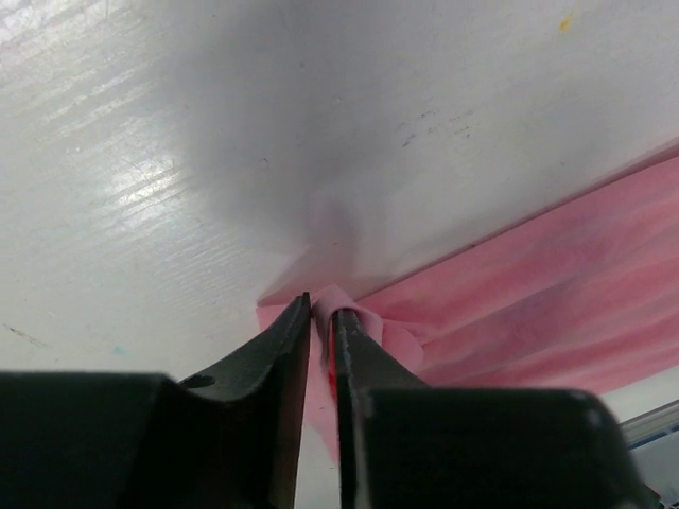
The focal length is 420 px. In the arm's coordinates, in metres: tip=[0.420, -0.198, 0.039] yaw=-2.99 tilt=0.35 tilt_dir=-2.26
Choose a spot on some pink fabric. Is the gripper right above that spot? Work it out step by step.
Pink fabric: at (564, 301)
Where the gripper would land: (307, 262)
Offset right in the image ≈ 0.137 m
Offset up in the image ≈ -0.049 m
Image right, in the arm's axes = (cos(yaw), sin(yaw)) = (cos(-2.99), sin(-2.99)) = (-0.989, -0.151)
Image up, in the arm's axes = (-sin(yaw), cos(yaw)) = (0.151, -0.989)
Move = offset right × image right + offset up × image up = 0.137 × (-0.989, -0.151) + (-0.049) × (0.151, -0.989) = (-0.143, 0.028) m
Target = tip + move = (0.420, -0.198) + (-0.143, 0.028) = (0.277, -0.170) m
Distance to move = √((-0.143)² + 0.028²) = 0.146 m
Lined up (within 0.02 m)? 0.146 ≥ 0.02, so no
